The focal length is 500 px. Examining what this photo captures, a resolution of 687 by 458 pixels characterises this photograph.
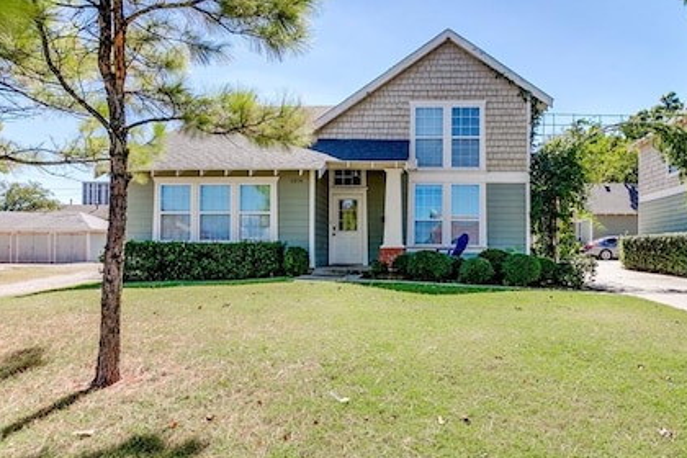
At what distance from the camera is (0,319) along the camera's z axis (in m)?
7.64

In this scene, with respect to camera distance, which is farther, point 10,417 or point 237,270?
point 237,270

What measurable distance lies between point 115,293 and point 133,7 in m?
2.69

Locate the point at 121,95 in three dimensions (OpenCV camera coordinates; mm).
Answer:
(-2028, -1226, 4896)

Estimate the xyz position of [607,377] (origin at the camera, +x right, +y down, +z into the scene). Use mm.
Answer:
(2450, 1373, 4383)

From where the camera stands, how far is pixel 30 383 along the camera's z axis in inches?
190

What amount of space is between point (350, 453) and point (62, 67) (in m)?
4.78

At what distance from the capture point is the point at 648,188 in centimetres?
2115

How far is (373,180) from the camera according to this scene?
1535 centimetres

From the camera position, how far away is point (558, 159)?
1490 cm

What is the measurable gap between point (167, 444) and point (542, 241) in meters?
13.8

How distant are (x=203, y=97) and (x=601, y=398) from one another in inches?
178

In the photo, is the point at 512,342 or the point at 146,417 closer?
the point at 146,417

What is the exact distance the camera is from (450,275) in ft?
42.7

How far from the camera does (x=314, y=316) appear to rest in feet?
23.7

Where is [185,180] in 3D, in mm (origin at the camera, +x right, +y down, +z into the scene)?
(-4359, -1326, 14566)

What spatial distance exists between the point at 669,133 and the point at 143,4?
15998 millimetres

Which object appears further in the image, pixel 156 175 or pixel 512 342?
pixel 156 175

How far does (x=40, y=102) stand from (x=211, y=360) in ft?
10.8

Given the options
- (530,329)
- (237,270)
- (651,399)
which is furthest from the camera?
(237,270)

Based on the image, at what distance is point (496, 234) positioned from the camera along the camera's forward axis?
14.6 metres

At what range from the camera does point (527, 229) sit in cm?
1439

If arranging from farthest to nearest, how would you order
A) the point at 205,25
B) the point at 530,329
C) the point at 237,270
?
the point at 237,270 → the point at 530,329 → the point at 205,25
